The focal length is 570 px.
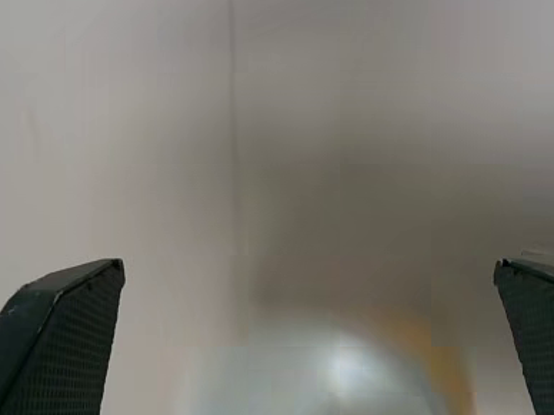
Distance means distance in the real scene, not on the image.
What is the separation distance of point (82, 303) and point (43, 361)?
1.5cm

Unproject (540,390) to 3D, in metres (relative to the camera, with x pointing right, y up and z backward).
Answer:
(0.043, -0.030, -0.091)

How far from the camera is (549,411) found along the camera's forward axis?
8.9 cm

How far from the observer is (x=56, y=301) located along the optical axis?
0.073 m

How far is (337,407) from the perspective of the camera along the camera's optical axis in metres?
0.181

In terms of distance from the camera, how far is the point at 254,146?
245 millimetres

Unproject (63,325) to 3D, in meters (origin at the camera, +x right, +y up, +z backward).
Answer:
(-0.028, -0.016, -0.073)

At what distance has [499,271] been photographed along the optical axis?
0.104 meters

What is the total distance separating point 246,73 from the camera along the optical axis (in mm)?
247

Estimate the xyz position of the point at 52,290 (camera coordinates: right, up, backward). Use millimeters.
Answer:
(-31, -11, -76)

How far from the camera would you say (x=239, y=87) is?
0.249 meters

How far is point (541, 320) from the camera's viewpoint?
90 mm

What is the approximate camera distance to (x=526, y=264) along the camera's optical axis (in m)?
0.097
